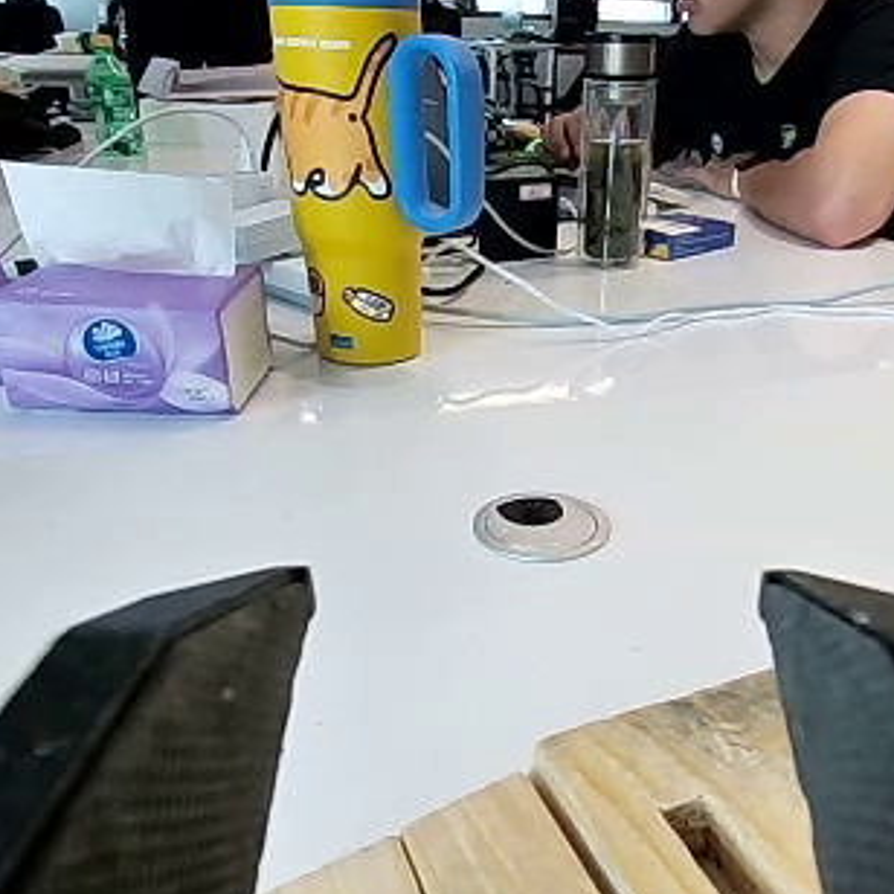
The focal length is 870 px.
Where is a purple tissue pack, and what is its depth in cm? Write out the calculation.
Location: (91, 338)
Edge pixels: (127, 410), (130, 270)
Size in pixels = √((130 − 127)² + (410 − 270)²) = 140 px
True size ≈ 7.3 cm
Distance from the camera = focal length × true size / size in pixels = 870 × 7.3 / 140 = 45.4 cm
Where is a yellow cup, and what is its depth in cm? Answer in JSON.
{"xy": [349, 47], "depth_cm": 46.1}
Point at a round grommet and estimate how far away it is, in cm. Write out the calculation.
Location: (523, 526)
Edge pixels: (474, 528), (608, 528)
Size in pixels = 608 − 474 = 134 px
True size ≈ 5.6 cm
Distance from the camera = focal length × true size / size in pixels = 870 × 5.6 / 134 = 36.4 cm
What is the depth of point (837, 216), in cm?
85.8
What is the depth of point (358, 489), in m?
0.400
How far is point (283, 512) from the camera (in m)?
0.378
